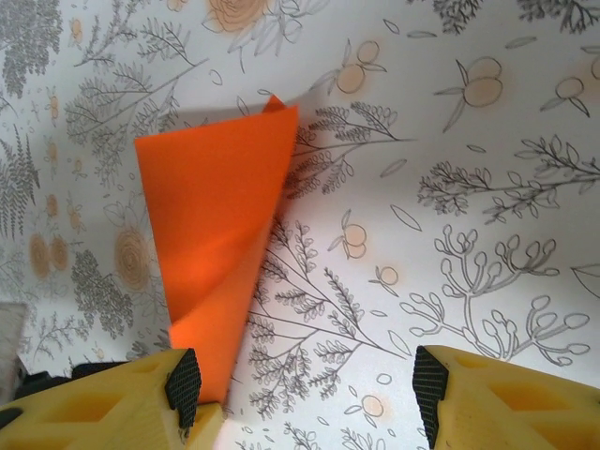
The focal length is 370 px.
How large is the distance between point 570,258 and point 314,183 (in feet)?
0.30

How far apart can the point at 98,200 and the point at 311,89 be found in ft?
0.60

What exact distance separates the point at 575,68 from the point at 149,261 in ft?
0.73

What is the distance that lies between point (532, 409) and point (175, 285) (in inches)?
6.43

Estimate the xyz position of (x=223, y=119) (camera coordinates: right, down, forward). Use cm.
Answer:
(-3.9, -5.2, 17.9)

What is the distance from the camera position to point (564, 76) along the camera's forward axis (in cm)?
10.3

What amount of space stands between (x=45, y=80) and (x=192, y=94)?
0.581 feet

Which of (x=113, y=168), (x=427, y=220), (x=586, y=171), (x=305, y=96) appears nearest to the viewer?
(x=586, y=171)

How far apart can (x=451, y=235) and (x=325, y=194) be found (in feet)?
0.17

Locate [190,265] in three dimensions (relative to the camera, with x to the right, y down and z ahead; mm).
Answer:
(-56, 21, 184)

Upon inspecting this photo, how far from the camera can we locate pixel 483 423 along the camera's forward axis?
0.203ft

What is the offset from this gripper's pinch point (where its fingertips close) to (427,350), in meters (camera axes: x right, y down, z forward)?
(0.028, -0.006, -0.007)

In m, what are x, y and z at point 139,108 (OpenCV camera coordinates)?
(-0.098, -0.070, 0.217)

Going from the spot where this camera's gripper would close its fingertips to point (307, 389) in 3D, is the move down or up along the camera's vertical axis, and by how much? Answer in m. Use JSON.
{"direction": "down", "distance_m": 0.039}

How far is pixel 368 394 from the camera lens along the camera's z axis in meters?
0.15

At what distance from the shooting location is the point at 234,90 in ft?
0.57

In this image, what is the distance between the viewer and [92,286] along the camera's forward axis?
0.888 ft

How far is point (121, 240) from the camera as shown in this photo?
24.1 centimetres

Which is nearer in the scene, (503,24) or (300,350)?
(503,24)

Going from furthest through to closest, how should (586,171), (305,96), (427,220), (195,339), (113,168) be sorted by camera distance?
1. (113,168)
2. (195,339)
3. (305,96)
4. (427,220)
5. (586,171)

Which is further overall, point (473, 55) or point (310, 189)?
point (310, 189)

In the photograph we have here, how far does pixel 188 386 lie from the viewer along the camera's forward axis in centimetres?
8.6

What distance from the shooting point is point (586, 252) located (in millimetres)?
104

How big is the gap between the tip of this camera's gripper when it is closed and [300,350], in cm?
7.6

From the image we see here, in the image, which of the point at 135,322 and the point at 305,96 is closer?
the point at 305,96

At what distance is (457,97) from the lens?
0.392 feet

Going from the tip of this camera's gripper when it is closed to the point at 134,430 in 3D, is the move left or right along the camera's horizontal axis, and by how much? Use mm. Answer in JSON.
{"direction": "left", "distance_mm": 29}
